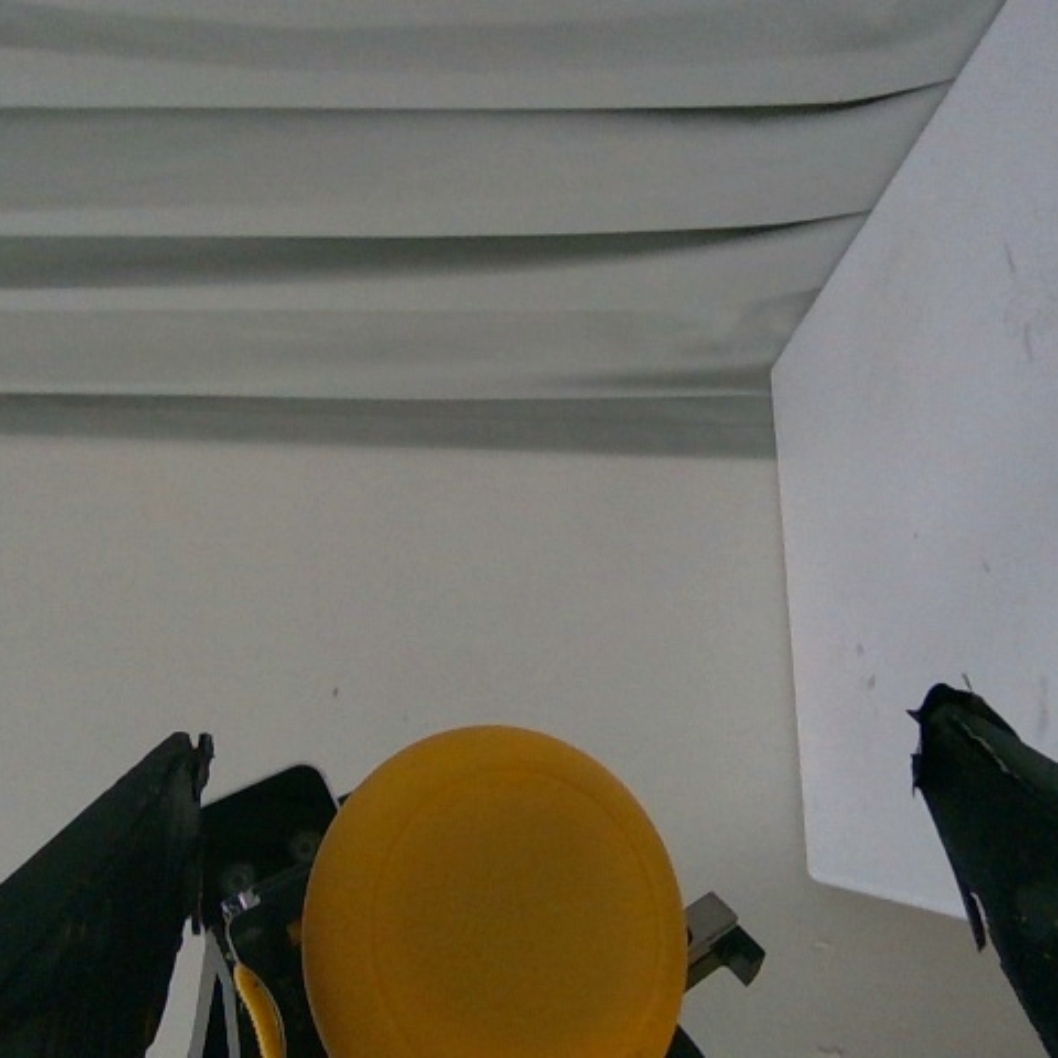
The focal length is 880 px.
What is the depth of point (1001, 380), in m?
0.48
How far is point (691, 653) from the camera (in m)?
0.81
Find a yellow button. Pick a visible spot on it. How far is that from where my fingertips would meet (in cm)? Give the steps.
Where the fingertips would meet: pixel (523, 736), depth ≈ 10.0 cm
Yellow button: pixel (492, 904), depth ≈ 8.0 cm
Ahead = object depth − fingertip depth = 8.0 − 10.0 = -2.0 cm
Right of the fingertips ≈ -0.4 cm
Down from the fingertips ≈ 1.1 cm
Total distance = √(ahead² + right² + down²) = √((-2.0)² + (-0.4)² + 1.1²) = 2.3 cm
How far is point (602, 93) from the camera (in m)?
0.50
